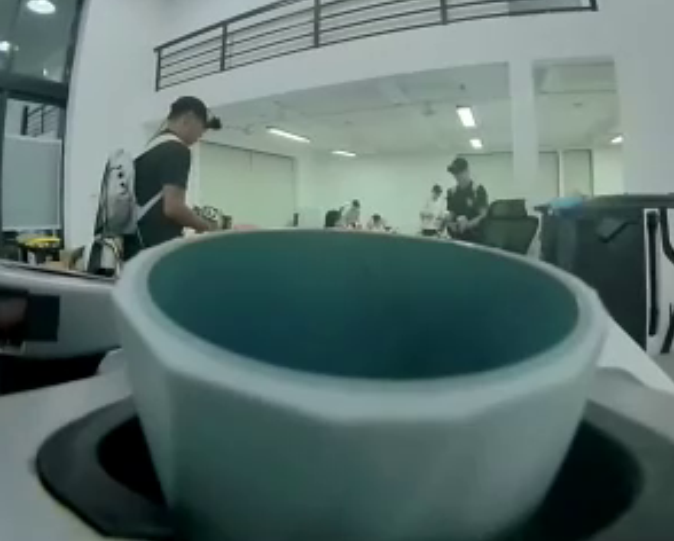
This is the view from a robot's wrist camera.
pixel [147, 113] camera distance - 15.5 feet
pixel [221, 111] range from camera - 14.2 feet
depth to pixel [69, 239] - 13.3 feet
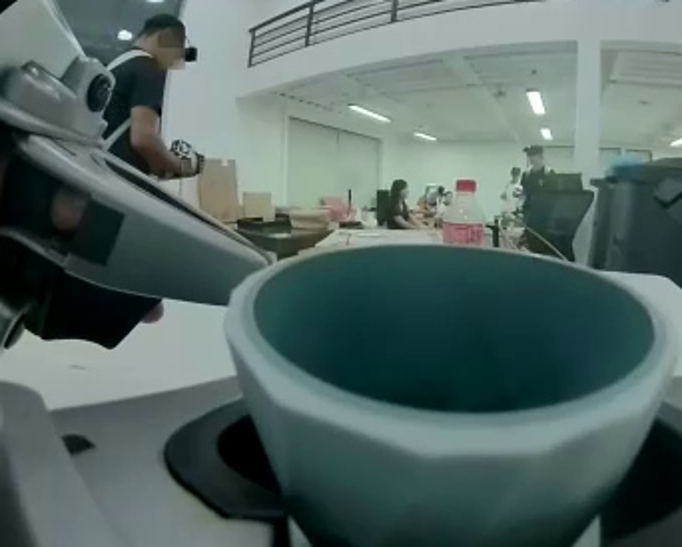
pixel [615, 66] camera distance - 5.7 feet
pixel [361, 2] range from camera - 10.0 feet
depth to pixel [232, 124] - 16.2 feet
